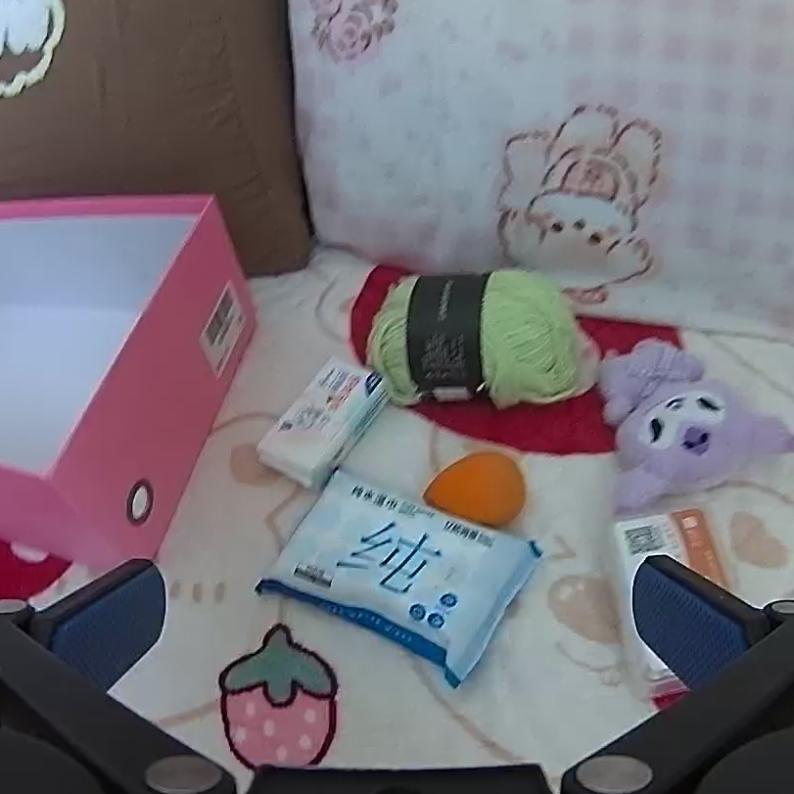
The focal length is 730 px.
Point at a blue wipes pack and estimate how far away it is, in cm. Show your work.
Pixel: (433, 581)
Edges: (370, 629), (429, 508)
Apparent size = √((429 - 370)² + (629 - 508)²) = 135 px
Real size ≈ 6.9 cm
Distance = focal length · real size / apparent size = 730 · 6.9 / 135 = 37.3 cm
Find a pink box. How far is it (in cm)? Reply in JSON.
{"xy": [36, 364], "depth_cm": 51.0}
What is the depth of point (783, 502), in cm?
36.0
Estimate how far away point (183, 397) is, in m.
0.415
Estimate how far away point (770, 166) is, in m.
0.369
